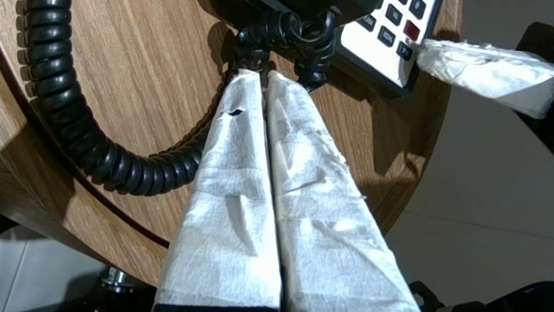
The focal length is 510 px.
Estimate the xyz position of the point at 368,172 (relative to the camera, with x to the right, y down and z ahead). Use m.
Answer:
(0.060, 0.011, 0.357)

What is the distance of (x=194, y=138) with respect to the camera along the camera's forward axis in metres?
0.225

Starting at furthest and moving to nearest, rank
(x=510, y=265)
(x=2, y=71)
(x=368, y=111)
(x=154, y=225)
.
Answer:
1. (x=510, y=265)
2. (x=368, y=111)
3. (x=154, y=225)
4. (x=2, y=71)

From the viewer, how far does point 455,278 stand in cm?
106.3

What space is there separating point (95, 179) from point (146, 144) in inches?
1.14

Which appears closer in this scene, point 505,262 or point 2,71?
point 2,71

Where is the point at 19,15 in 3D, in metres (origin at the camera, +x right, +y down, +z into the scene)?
(-0.089, -0.048, 0.162)

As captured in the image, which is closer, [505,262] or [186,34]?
[186,34]

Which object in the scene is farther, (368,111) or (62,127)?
(368,111)

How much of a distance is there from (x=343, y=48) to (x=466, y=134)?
0.888m

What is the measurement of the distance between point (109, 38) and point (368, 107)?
0.647 feet

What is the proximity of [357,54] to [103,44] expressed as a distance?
132 mm

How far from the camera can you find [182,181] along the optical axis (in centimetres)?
21.2

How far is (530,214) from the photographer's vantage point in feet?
3.289

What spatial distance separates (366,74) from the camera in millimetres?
280

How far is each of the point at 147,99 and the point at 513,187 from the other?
954mm

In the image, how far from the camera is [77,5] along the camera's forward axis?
18.0 cm

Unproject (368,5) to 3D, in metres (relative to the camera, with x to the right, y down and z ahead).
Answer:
(0.038, -0.064, 0.217)

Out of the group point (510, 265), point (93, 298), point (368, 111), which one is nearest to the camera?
point (368, 111)

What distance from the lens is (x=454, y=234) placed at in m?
1.077

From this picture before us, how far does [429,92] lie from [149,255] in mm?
263

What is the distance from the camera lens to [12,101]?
0.541ft

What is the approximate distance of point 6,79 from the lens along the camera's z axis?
0.165m
